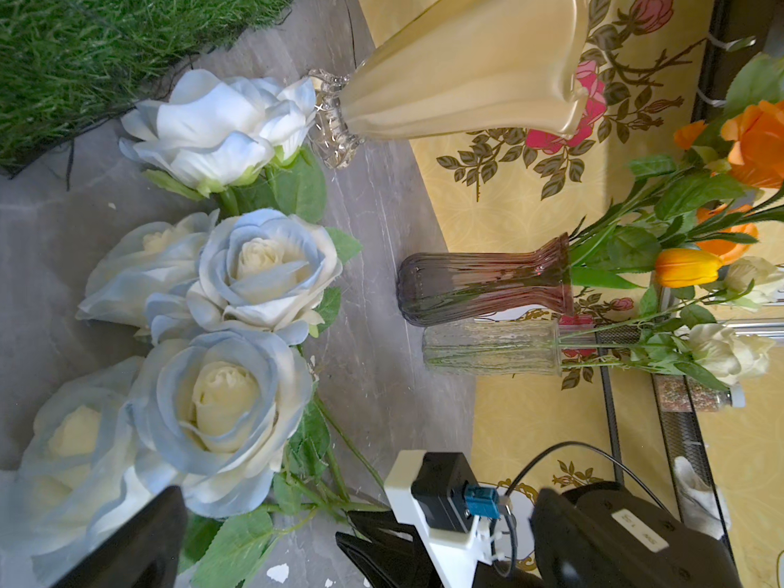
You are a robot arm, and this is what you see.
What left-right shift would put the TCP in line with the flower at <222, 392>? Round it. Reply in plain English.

It comes to 6 centimetres left.

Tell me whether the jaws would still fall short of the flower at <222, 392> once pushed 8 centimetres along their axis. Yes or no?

no

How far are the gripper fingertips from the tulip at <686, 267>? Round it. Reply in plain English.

The tulip at <686, 267> is 38 centimetres away.

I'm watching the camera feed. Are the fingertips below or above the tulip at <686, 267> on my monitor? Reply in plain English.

The fingertips appear below the tulip at <686, 267> in the image.

